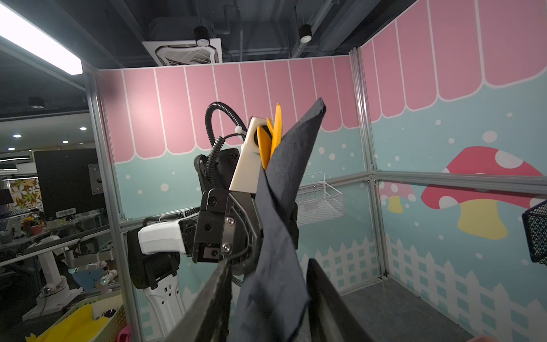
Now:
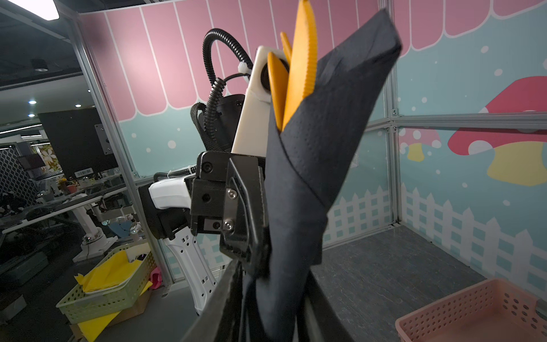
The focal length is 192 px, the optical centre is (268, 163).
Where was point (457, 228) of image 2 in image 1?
[441, 282]
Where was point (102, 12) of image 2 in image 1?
[119, 70]
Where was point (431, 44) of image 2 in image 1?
[397, 114]
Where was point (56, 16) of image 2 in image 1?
[80, 72]
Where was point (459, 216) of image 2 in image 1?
[441, 268]
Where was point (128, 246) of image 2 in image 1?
[96, 300]
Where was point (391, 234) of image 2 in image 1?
[380, 288]
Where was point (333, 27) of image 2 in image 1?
[318, 95]
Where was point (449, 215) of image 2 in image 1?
[432, 267]
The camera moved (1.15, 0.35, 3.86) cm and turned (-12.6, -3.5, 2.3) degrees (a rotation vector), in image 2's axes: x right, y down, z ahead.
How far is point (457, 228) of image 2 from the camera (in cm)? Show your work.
Match in image 1: (441, 282)
Lens distortion: small, but non-square pixels can throw off triangulation
Estimated depth ≈ 63.0 cm
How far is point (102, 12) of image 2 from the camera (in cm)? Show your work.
Match in image 1: (119, 70)
Lens distortion: small, but non-square pixels can throw off triangulation
Estimated depth ≈ 59.1 cm
